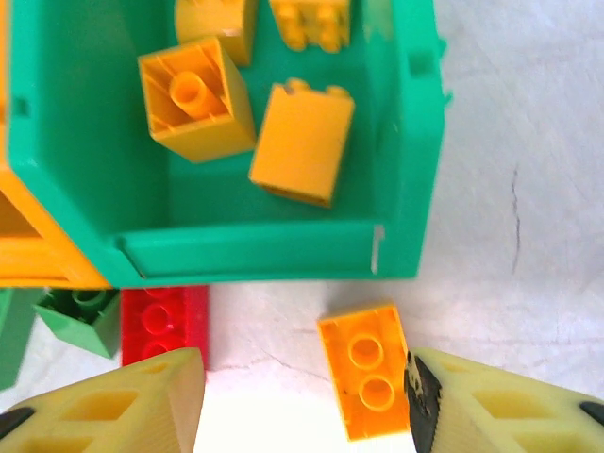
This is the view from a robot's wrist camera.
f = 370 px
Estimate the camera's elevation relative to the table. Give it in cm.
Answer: 17.0 centimetres
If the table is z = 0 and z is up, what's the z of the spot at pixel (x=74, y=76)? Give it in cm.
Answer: 6.7 centimetres
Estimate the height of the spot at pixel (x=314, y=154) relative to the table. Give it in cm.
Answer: 3.5 centimetres
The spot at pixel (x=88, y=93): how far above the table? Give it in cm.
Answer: 6.1 centimetres
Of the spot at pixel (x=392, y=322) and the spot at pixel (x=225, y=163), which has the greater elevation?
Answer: the spot at pixel (x=392, y=322)
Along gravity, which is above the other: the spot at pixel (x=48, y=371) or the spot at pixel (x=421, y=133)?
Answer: the spot at pixel (x=421, y=133)
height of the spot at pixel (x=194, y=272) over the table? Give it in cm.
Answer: 3.5 centimetres
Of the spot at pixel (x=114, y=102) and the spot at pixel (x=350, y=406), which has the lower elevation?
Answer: the spot at pixel (x=350, y=406)
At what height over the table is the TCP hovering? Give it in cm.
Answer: 7.6 centimetres
